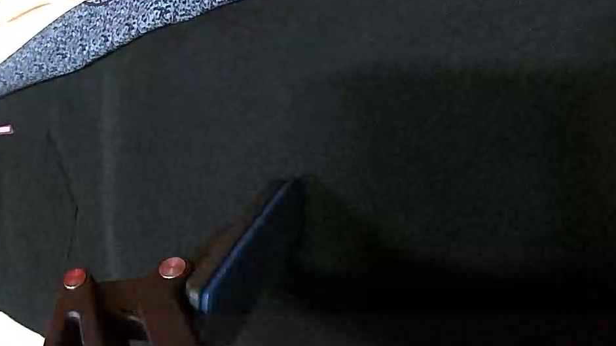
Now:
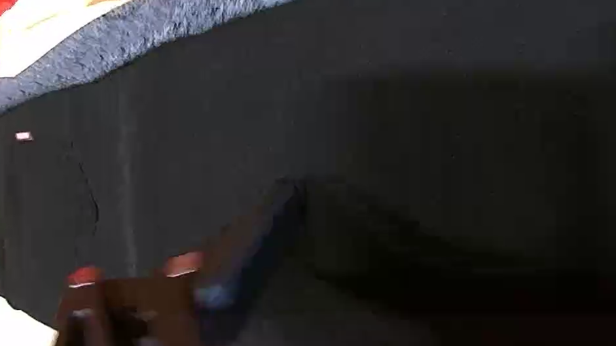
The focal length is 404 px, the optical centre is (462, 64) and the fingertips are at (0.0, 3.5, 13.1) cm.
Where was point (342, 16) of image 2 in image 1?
[338, 1]
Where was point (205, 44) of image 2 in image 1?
[193, 31]
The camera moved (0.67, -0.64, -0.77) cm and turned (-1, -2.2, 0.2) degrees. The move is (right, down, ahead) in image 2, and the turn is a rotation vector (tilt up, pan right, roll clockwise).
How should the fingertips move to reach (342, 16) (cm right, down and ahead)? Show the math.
Same point in image 1: (338, 1)
Lens distortion: too large to triangulate
Depth ≈ 13.8 cm
Right of the camera ≈ -4.3 cm
Down from the camera ≈ -1.7 cm
From the fingertips = (right, down, depth) - fingertips = (-4.3, -1.7, 13.8) - (0.0, 3.5, 13.1) = (-4.3, -5.2, 0.7) cm
Is that point where the fingertips would close? no
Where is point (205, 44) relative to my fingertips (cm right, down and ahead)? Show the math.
Same point in image 1: (193, 31)
Lens distortion: too large to triangulate
Depth ≈ 14.5 cm
Right of the camera ≈ -10.8 cm
Down from the camera ≈ -0.8 cm
From the fingertips = (right, down, depth) - fingertips = (-10.8, -0.8, 14.5) - (0.0, 3.5, 13.1) = (-10.8, -4.3, 1.4) cm
Is that point where the fingertips would close? no
